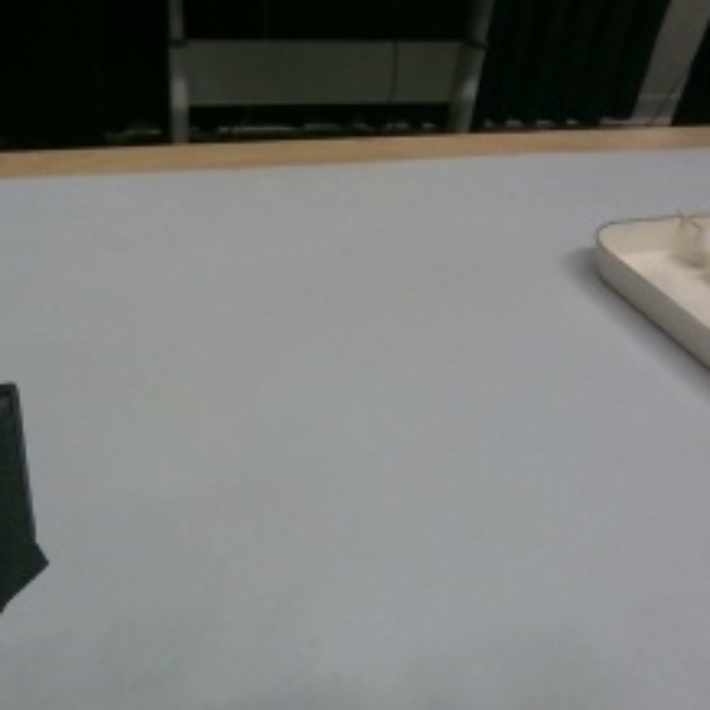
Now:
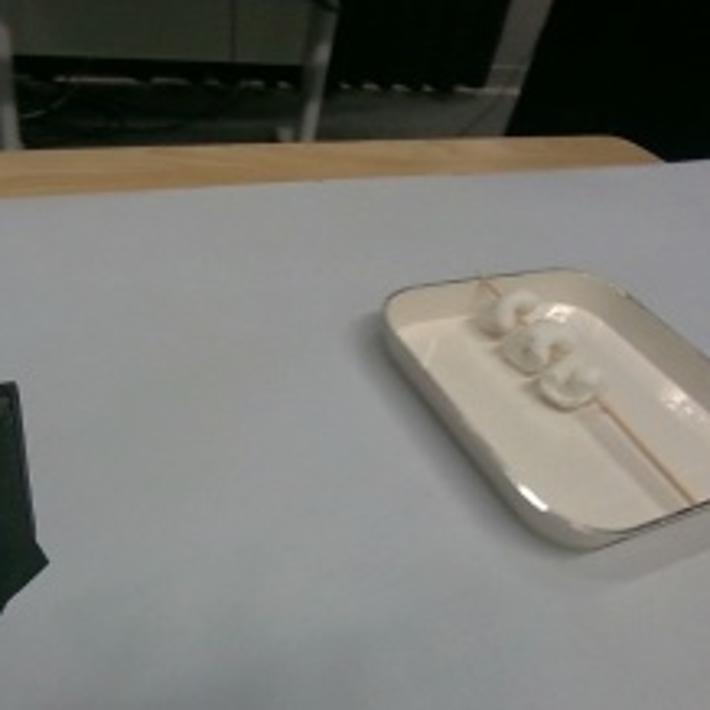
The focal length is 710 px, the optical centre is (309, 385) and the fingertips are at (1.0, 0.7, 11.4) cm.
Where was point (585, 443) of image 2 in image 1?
out of view
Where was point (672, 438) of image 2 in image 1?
out of view
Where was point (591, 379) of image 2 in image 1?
out of view
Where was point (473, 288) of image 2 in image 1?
[676, 224]
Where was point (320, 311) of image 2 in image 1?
[532, 249]
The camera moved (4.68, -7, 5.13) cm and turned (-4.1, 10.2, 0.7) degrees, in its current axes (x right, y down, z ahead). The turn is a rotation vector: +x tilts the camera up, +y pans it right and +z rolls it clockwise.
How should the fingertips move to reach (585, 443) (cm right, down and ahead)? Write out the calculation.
Same point in image 1: out of view, so can't triangulate
Depth ≈ 30.4 cm
Right of the camera = (x - centre x) · depth / focal length = (585 - 309) · 30.4 / 710 = 11.8 cm
Down from the camera = (y - centre y) · depth / focal length = (443 - 385) · 30.4 / 710 = 2.5 cm
Offset = (right, down, depth) - fingertips = (11.8, 2.5, 30.4) - (1.0, 0.7, 11.4) = (10.8, 1.8, 19.0) cm
Between the fingers? no
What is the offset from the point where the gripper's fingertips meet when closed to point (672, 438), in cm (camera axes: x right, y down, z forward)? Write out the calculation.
Same point in image 1: out of view, so can't triangulate
Depth ≈ 31.7 cm
Right of the camera = (x - centre x) · depth / focal length = (672 - 309) · 31.7 / 710 = 16.2 cm
Down from the camera = (y - centre y) · depth / focal length = (438 - 385) · 31.7 / 710 = 2.4 cm
Offset = (right, down, depth) - fingertips = (16.2, 2.4, 31.7) - (1.0, 0.7, 11.4) = (15.2, 1.7, 20.3) cm
Between the fingers? no
